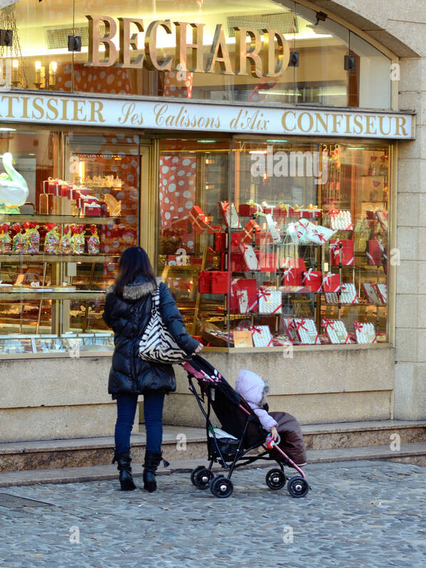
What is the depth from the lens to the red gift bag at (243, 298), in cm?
1318.8
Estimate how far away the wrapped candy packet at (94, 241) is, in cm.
1252.3
